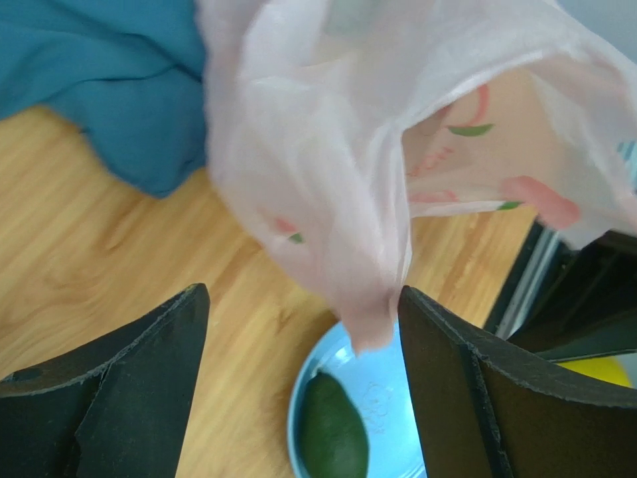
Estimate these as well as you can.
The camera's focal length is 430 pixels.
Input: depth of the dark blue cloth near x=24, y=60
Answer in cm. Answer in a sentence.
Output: I'd estimate 28.9 centimetres.
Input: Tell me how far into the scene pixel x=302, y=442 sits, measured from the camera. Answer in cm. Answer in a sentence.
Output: I'd estimate 34.7 centimetres.
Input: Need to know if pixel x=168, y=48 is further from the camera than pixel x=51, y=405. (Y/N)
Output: Y.
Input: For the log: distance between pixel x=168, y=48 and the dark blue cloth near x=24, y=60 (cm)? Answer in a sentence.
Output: It's about 9.9 centimetres.
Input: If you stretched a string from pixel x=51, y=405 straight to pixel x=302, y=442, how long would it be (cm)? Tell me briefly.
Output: Roughly 32.4 centimetres.
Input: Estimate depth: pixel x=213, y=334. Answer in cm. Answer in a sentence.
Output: It's 36.1 centimetres away.
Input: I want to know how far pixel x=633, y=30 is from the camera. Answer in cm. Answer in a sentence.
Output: The camera is 57.5 centimetres from pixel x=633, y=30.
